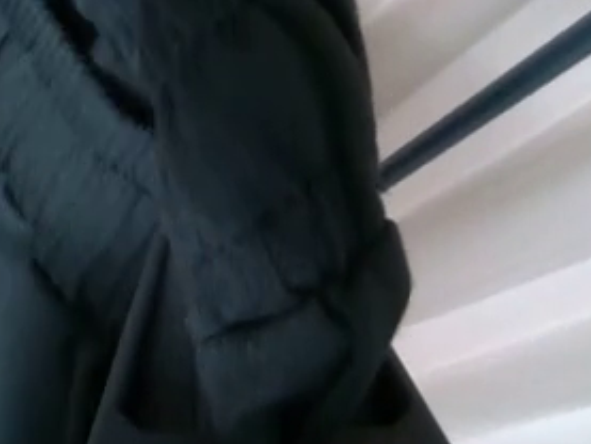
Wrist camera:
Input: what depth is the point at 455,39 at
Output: 71.0 centimeters
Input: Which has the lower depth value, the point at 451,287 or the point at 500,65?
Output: the point at 500,65
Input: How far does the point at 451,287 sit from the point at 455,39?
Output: 30.1 centimeters
